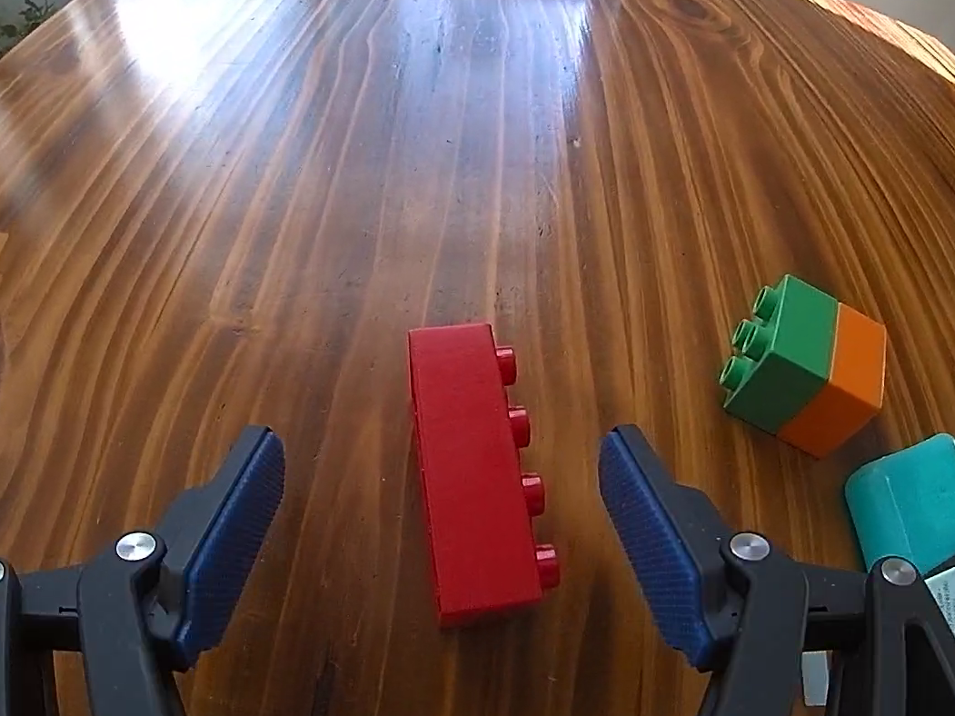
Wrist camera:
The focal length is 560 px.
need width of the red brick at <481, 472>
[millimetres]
21 millimetres
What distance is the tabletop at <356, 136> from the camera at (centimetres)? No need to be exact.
22 centimetres
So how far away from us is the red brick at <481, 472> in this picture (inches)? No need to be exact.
4 inches
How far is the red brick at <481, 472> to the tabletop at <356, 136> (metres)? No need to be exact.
0.16 metres
